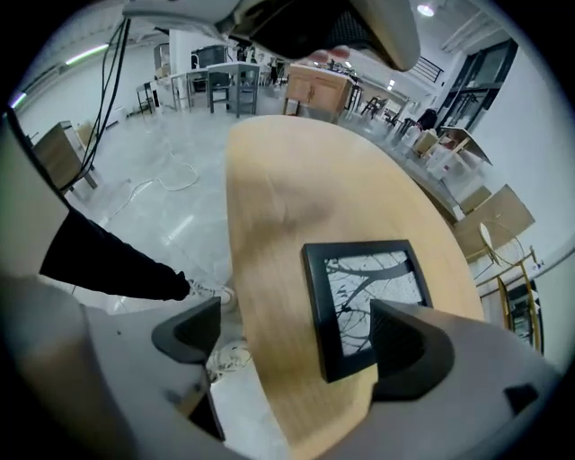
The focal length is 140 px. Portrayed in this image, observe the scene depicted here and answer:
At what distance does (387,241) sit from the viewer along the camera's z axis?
0.483 ft

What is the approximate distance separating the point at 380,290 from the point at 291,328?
9.5cm

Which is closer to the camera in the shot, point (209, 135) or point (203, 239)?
point (203, 239)

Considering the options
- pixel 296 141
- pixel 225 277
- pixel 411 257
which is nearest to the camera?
pixel 411 257

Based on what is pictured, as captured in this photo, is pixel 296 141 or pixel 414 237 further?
pixel 296 141

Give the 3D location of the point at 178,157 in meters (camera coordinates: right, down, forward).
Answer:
(-0.924, -0.612, 0.845)

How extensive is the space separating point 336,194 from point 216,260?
0.564 meters

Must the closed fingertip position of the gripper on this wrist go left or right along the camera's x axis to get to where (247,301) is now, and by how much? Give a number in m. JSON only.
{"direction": "left", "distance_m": 0.027}

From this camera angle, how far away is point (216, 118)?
4.701 feet

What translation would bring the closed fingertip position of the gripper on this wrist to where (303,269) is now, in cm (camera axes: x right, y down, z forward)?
(1.9, -1.9, 1.3)

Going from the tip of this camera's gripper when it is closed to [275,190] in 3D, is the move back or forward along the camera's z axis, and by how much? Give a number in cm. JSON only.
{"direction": "forward", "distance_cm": 6.1}

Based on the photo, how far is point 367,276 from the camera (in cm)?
12.2

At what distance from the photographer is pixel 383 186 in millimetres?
239

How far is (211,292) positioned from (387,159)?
0.736 m

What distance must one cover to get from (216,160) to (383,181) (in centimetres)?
109.8

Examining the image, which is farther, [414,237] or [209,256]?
[209,256]

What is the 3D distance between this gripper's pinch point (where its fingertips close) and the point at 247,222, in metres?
0.078

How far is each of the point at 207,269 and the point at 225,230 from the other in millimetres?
208

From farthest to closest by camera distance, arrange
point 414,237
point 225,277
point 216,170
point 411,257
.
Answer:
point 216,170
point 225,277
point 414,237
point 411,257

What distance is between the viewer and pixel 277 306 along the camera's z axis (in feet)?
0.324

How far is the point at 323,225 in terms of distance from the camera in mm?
151

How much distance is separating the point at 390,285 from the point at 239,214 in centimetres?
18.0

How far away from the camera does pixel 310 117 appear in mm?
1422

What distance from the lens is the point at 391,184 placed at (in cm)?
25.7

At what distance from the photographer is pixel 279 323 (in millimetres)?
92

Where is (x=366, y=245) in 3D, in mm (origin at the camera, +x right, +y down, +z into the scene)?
(85, 16, 139)

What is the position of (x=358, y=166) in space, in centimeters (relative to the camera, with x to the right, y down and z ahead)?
(15.1, -14.2, 26.1)
